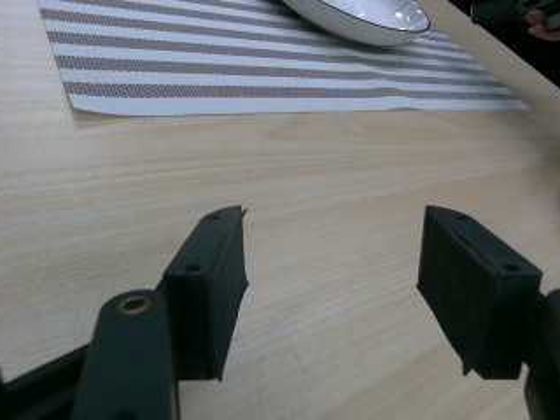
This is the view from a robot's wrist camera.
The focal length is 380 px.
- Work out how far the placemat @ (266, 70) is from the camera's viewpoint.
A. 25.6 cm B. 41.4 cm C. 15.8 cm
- A.
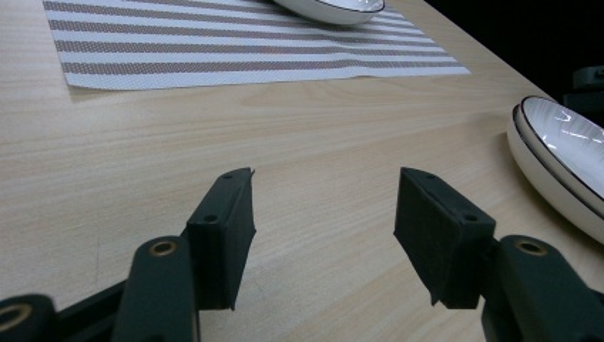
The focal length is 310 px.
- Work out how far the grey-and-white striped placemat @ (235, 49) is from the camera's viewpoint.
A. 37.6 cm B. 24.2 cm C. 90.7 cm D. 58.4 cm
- B.
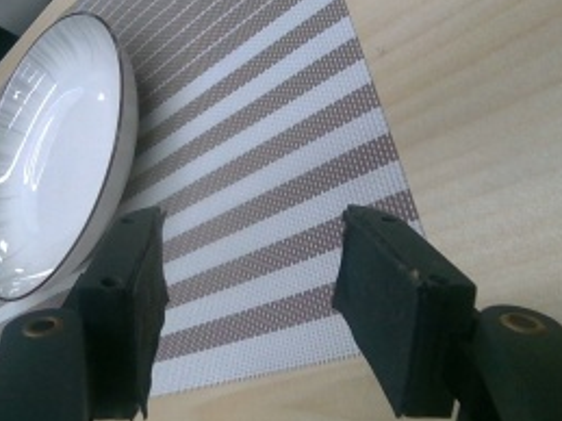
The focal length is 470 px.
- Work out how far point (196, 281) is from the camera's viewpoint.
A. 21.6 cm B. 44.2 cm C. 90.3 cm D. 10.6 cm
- A.
